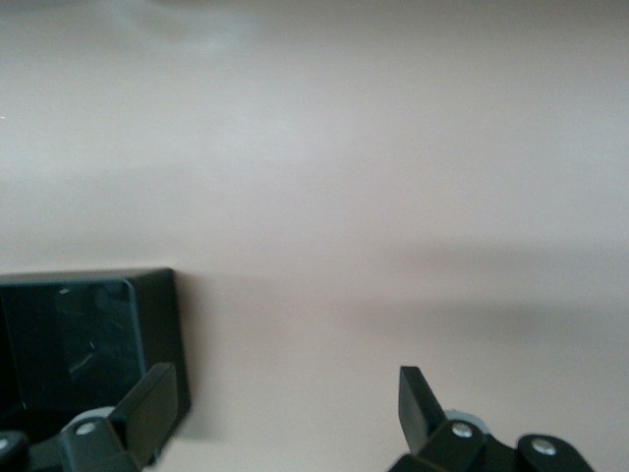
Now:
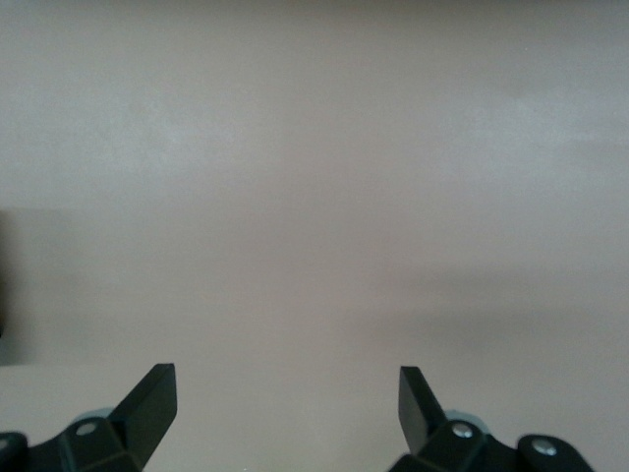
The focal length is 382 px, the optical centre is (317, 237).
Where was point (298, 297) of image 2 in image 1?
[558, 399]
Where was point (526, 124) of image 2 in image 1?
out of view
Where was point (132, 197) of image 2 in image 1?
[348, 262]
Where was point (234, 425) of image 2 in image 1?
out of view
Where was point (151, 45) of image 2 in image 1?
[384, 77]
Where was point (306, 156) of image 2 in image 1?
[586, 217]
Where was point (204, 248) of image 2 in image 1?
[435, 328]
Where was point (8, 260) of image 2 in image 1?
[205, 327]
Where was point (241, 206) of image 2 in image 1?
[488, 278]
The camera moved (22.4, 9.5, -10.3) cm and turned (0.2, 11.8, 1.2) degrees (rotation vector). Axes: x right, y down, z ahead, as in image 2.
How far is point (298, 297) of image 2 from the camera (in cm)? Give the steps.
Match in image 1: (558, 399)
Lens distortion: small
With the camera's turn undone = (558, 399) rotated by (-0.2, -11.8, -1.2) degrees = (463, 381)
Disparity in x = 463 - 298 = 165 px
Pixels from centre = 463 - 317 = 146 px
Depth = (focal length · move right - pixels from centre · move ahead) / disparity = (382 · 22.4 - 146 · (-10.3)) / 165 = (8556.8 - (-1503.8)) / 165 = 10060.6 / 165 = 61.0 cm
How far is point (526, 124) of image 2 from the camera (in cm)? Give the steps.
Match in image 1: out of view, so can't triangulate
Depth by eye ≈ 57.5 cm
